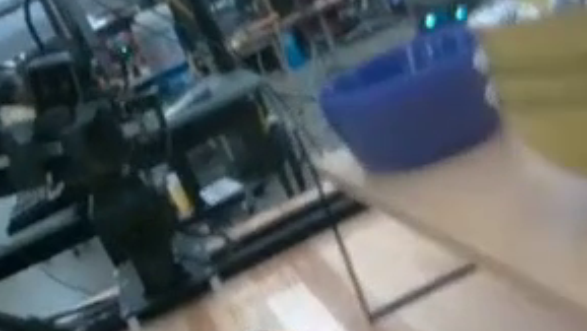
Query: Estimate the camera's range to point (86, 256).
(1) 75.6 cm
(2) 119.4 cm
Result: (2)
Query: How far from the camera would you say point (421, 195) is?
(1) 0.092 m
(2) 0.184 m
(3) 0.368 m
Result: (3)
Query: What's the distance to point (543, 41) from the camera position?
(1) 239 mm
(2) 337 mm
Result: (1)
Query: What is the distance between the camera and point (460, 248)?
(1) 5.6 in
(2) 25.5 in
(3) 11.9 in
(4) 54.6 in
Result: (3)
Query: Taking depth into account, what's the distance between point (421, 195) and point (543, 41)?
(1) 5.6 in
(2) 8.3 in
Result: (1)
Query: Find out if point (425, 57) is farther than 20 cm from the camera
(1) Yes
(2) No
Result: (1)
